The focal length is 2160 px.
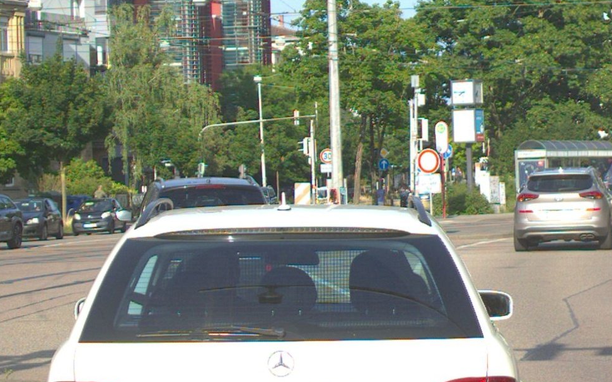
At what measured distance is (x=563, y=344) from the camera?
796 inches

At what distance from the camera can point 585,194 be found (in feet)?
134

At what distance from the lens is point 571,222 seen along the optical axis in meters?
40.8

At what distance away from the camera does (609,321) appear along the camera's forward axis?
22.7 meters

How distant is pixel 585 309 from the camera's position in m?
25.1

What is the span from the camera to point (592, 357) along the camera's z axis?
18759 millimetres

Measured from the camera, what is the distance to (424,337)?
23.1 ft
